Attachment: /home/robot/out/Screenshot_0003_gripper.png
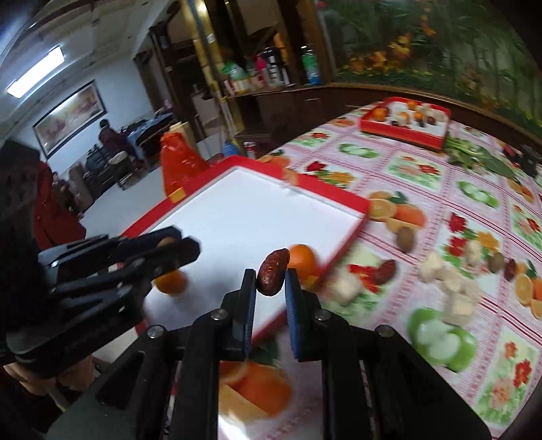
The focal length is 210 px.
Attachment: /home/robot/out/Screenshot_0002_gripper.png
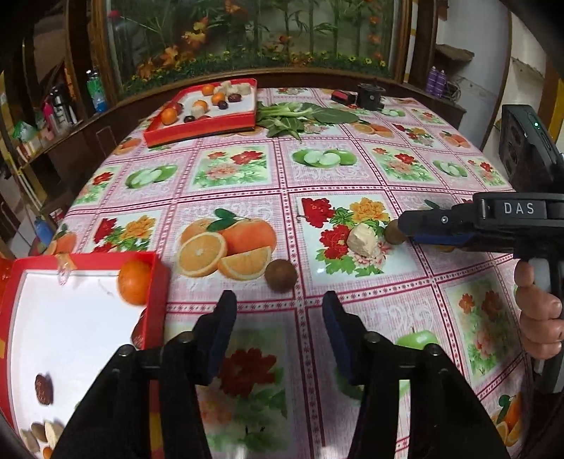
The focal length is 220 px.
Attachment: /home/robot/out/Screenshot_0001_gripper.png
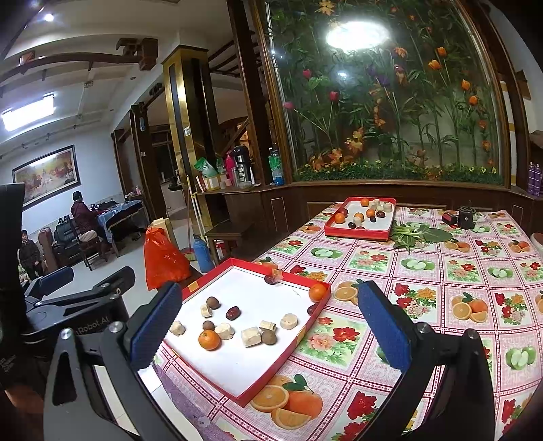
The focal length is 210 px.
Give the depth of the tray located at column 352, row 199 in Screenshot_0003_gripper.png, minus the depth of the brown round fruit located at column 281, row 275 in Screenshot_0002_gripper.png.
8 centimetres

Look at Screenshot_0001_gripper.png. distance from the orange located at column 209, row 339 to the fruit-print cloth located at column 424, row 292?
39 centimetres

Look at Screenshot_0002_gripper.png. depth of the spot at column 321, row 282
16 centimetres

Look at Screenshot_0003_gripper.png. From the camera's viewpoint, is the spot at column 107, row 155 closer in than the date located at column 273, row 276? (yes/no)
No

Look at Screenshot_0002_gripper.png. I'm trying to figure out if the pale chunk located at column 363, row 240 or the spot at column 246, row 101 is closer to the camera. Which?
The pale chunk located at column 363, row 240

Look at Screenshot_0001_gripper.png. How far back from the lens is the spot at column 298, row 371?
23 centimetres

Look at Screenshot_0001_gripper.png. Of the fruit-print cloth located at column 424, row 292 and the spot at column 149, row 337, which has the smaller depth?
The spot at column 149, row 337

